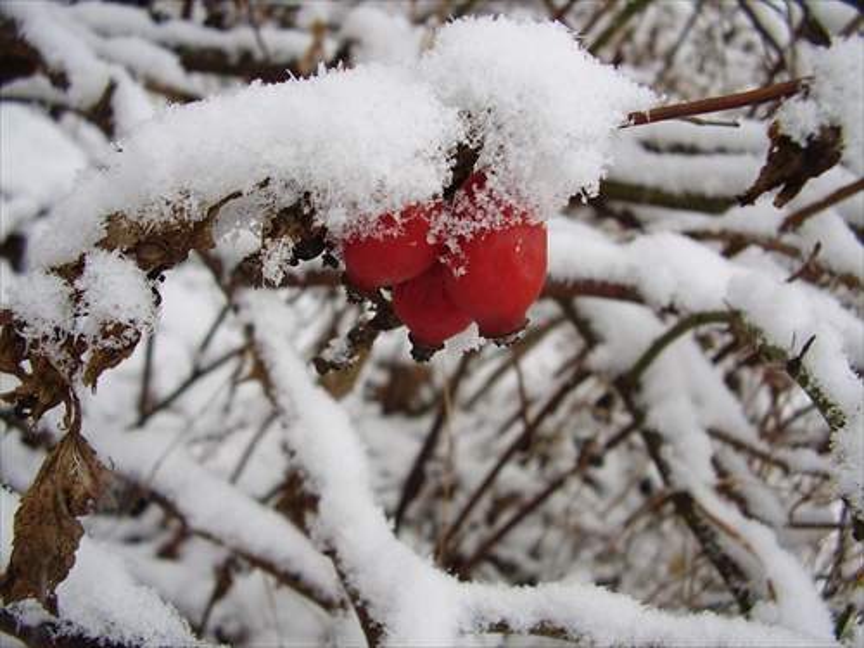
Would a 9.8 millimeters slot accommodate the cluster of red berries widthwise?
No
how long is the red rose hip seen at x=495, y=258
(in millimeters) Reply in plain English.
19 millimeters, roughly.
Tell me the width of the dried brown leaf seen at x=794, y=165 in the real world. (in millimeters) Reply in plain English.
Probably around 8 millimeters.
is the red rose hip seen at x=495, y=258 thinner than 21 millimeters across
Yes
